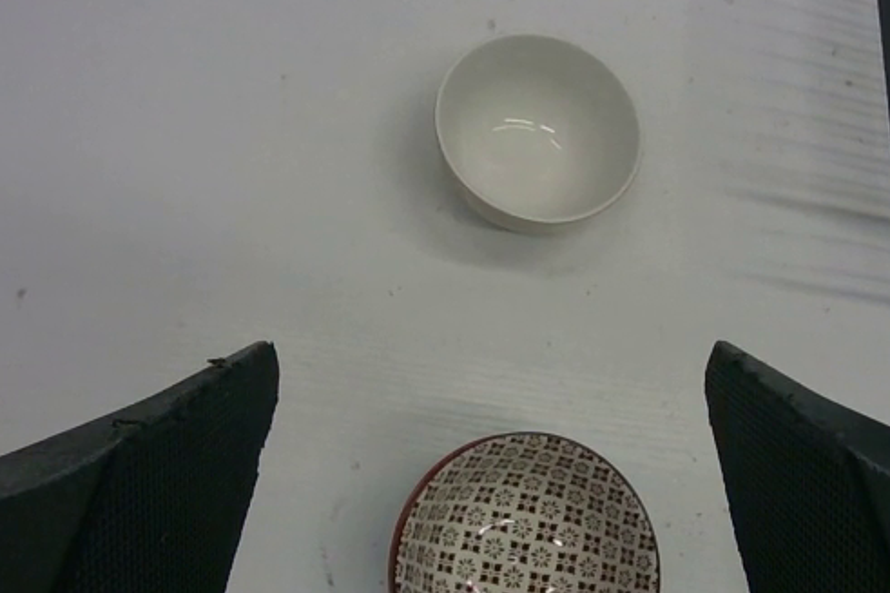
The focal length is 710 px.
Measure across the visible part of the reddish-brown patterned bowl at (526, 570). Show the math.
Physical span ≈ 11.7 cm
Edges: (390, 570), (660, 570)
Span in pixels = 660 - 390 = 270 px
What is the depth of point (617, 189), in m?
0.399
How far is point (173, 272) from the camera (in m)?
0.378
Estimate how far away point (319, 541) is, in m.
0.353
